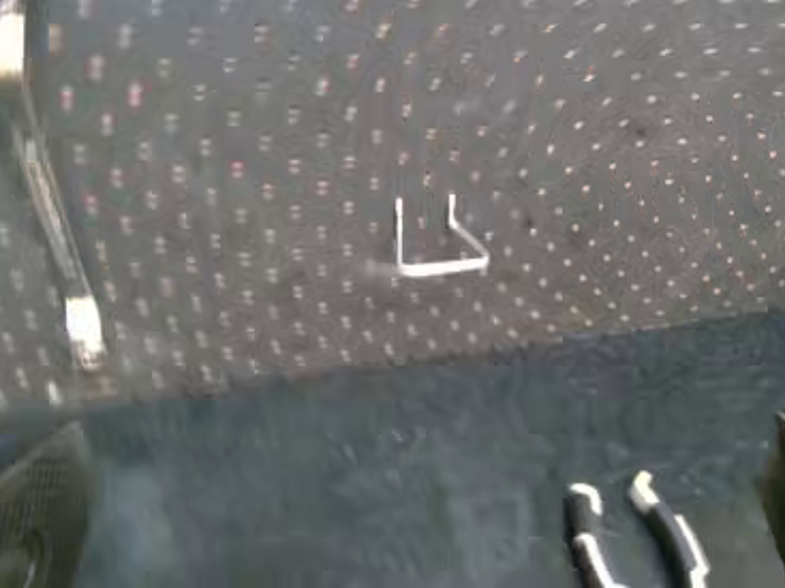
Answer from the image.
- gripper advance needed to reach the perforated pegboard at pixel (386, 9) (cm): 23
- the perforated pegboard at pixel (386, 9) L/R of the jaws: left
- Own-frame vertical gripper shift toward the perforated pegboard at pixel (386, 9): up
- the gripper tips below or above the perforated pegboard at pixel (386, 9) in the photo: below
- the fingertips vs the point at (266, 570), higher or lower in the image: higher
